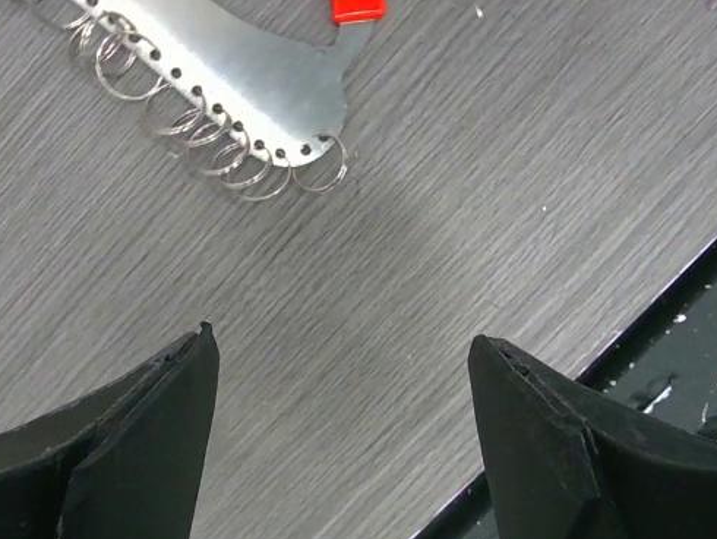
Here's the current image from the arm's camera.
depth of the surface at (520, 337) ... 225 millimeters
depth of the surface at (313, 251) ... 222 millimeters
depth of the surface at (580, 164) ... 220 millimeters
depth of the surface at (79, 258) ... 221 millimeters
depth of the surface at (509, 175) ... 220 millimeters
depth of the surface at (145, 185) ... 219 millimeters
